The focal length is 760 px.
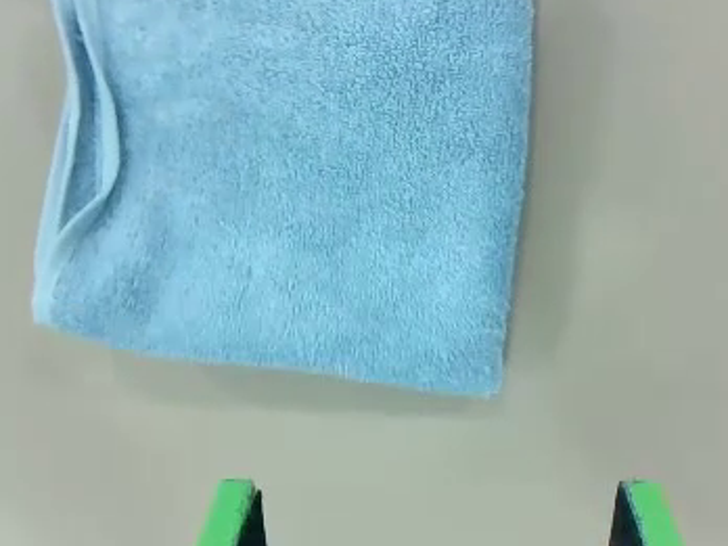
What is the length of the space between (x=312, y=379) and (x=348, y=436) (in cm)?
2.6

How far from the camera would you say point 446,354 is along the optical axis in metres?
0.25

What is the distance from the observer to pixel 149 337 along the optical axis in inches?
10.28

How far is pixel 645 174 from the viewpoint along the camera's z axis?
250 millimetres

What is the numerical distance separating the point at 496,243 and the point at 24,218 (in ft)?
0.63

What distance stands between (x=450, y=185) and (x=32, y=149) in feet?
0.57

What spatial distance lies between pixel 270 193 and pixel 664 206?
136mm

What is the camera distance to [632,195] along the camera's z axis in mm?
252

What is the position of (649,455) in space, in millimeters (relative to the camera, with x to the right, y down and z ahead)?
(107, 68, 265)

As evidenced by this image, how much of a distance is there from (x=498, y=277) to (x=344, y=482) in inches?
4.06

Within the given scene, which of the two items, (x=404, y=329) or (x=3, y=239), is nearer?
(x=404, y=329)

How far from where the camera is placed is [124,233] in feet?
0.85

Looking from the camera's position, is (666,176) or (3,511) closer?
(666,176)

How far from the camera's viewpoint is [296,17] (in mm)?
231

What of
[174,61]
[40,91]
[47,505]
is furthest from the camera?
[47,505]

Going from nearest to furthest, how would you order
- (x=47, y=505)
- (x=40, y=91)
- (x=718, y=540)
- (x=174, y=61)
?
1. (x=174, y=61)
2. (x=718, y=540)
3. (x=40, y=91)
4. (x=47, y=505)

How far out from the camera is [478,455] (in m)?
0.28

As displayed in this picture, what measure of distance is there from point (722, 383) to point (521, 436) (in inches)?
3.08

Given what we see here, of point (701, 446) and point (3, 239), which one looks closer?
point (701, 446)

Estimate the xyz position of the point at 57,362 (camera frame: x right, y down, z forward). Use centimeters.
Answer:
(-13.1, 3.7, 30.4)

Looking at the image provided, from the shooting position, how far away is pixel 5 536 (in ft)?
1.07

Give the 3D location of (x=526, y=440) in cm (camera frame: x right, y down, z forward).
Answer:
(6.0, 6.2, 27.3)

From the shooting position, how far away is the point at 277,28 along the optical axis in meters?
0.23
